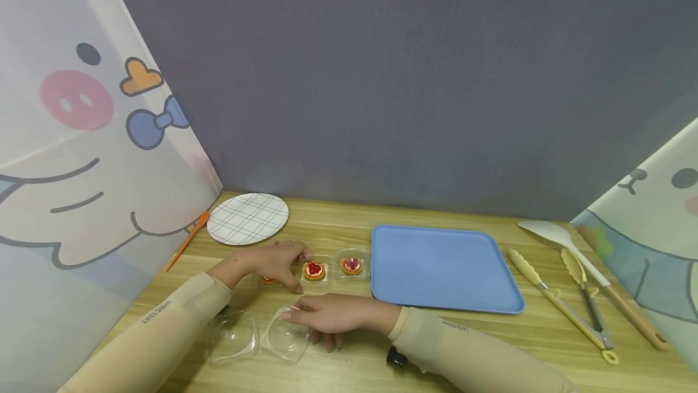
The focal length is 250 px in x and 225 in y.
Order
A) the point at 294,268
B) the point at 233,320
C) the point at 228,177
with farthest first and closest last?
the point at 228,177 → the point at 294,268 → the point at 233,320

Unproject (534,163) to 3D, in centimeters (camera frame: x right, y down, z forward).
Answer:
(39.1, -7.7, 52.5)

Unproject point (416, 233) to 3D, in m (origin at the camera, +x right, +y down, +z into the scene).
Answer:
(0.160, 0.103, 0.609)

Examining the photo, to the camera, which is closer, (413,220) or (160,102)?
(160,102)

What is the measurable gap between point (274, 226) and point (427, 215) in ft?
1.33

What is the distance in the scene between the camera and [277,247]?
1.559 feet

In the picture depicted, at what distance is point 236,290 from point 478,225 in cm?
60.4

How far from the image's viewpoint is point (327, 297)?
0.41m

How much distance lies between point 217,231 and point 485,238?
2.170ft

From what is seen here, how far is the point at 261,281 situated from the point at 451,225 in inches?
18.96

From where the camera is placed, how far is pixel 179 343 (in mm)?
341

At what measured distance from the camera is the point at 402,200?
0.65 m

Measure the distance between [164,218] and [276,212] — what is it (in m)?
0.24

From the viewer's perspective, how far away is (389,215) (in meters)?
0.66

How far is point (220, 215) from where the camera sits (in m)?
0.65

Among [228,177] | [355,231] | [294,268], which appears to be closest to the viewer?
[294,268]

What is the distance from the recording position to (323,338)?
42.7 centimetres

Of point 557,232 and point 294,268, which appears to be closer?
point 294,268

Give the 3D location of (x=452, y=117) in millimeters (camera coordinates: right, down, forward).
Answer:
(191, -164, 463)

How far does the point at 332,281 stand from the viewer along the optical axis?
52.0 centimetres

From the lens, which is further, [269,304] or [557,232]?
[557,232]

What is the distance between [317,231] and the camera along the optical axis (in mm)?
612

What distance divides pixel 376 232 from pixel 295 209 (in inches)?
9.05
